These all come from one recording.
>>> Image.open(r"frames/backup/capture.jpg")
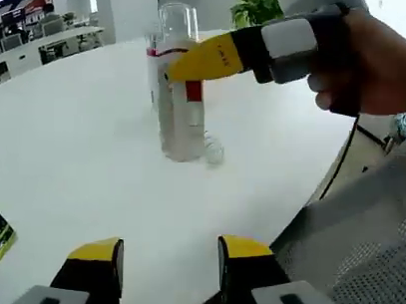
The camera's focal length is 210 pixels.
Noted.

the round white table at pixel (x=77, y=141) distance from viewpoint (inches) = 13
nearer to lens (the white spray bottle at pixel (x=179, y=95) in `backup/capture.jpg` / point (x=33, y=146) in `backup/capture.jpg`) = white spray bottle at pixel (x=179, y=95) in `backup/capture.jpg`
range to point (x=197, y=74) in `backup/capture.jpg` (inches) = 5
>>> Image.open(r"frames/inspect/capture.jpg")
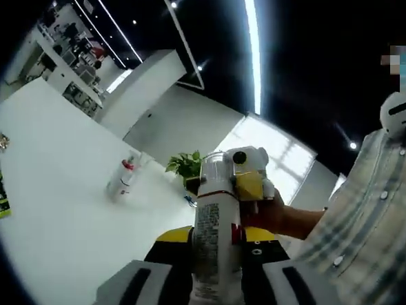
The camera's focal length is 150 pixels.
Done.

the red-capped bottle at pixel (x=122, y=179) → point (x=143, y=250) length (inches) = 8
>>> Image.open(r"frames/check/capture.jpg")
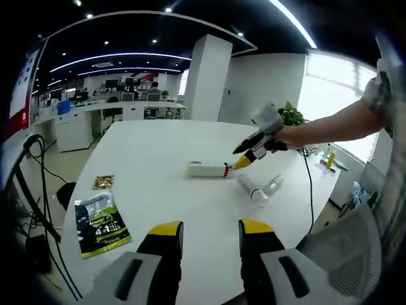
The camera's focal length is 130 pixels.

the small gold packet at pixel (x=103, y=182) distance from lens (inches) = 11
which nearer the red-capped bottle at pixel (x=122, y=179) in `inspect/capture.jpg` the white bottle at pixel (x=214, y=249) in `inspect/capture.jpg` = white bottle
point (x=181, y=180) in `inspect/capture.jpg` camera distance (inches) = 49
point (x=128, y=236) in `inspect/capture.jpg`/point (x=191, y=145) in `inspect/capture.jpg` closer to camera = point (x=128, y=236) in `inspect/capture.jpg`
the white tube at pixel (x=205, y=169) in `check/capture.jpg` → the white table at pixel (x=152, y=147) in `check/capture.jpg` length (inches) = 11
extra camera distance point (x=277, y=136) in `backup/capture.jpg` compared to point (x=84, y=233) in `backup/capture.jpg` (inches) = 7
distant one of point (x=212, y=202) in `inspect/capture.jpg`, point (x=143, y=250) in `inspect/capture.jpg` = point (x=143, y=250) in `inspect/capture.jpg`
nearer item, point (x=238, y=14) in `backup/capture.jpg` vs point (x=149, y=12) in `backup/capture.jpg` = point (x=238, y=14) in `backup/capture.jpg`
